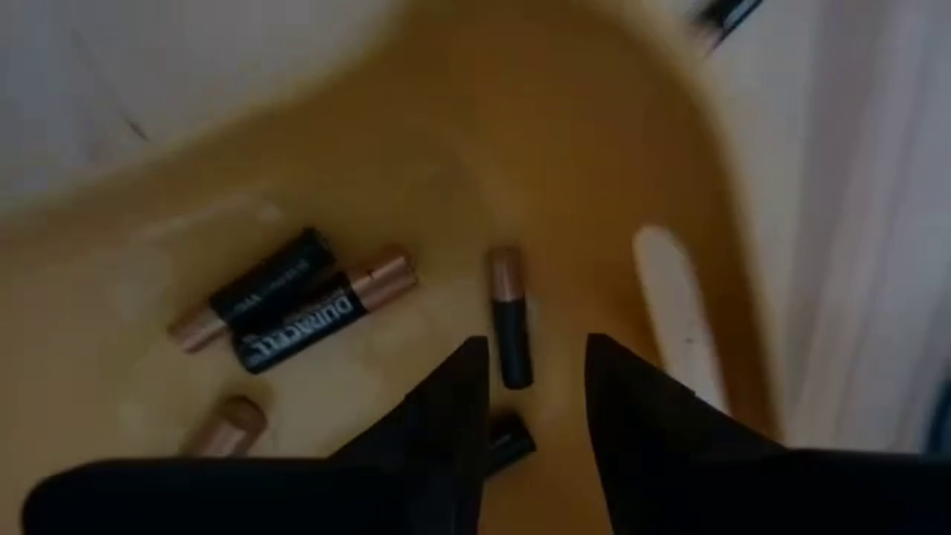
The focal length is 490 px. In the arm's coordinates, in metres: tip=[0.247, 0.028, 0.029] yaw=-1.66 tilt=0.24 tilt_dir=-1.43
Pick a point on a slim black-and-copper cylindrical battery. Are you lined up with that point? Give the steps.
Slim black-and-copper cylindrical battery: at (510, 317)
Going straight down, the gripper lands at: (488, 301)
Error right in the image ≈ 0.005 m
Error up in the image ≈ -0.005 m
Image right, in the arm's axes = (cos(yaw), sin(yaw)) = (cos(-1.66), sin(-1.66)) = (-0.089, -0.996)
Image up, in the arm's axes = (-sin(yaw), cos(yaw)) = (0.996, -0.089)
Move = error right × image right + error up × image up = 0.005 × (-0.089, -0.996) + (-0.005) × (0.996, -0.089) = (-0.005, -0.005) m
Goal = tip + move = (0.247, 0.028) + (-0.005, -0.005) = (0.242, 0.023) m
Distance to move = √((-0.005)² + (-0.005)²) = 0.007 m
Lined up (within 0.02 m)? 0.007 < 0.02, so yes
